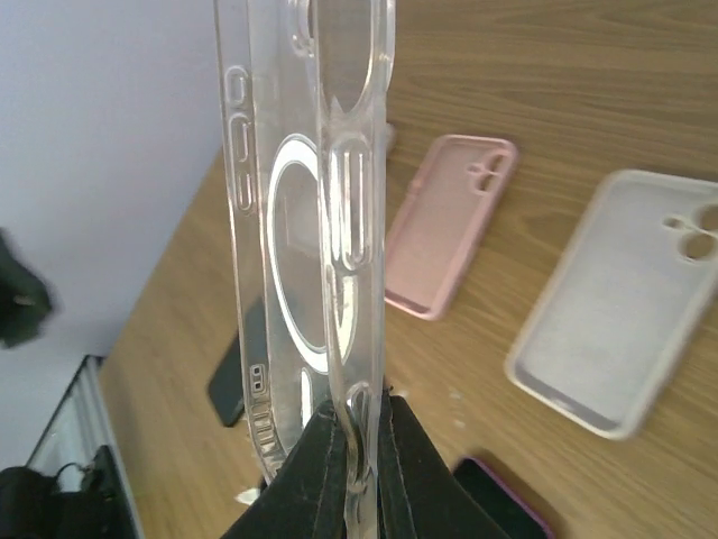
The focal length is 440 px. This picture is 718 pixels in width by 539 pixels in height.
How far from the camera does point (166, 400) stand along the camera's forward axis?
55.0cm

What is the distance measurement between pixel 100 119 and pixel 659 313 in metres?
0.711

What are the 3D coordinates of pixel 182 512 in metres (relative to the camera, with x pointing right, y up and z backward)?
(-0.186, -0.251, -0.453)

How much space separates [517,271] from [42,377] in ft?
2.594

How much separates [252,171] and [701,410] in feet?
0.795

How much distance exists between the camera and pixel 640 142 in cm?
28.0

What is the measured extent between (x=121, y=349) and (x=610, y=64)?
72.8cm

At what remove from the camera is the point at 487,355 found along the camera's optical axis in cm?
29.8

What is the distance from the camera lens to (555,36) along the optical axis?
0.350 metres

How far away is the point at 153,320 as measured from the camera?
0.650 metres

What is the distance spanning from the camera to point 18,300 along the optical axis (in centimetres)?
22.1

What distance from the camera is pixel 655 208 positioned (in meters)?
0.258

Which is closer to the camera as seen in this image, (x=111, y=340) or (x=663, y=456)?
(x=663, y=456)

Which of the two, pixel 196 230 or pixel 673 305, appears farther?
pixel 196 230

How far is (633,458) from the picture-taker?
0.228m

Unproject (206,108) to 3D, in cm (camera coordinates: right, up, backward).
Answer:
(-25.0, 26.5, -71.0)

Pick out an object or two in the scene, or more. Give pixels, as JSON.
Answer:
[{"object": "clear case", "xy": [281, 225]}]

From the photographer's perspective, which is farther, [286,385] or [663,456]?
[663,456]
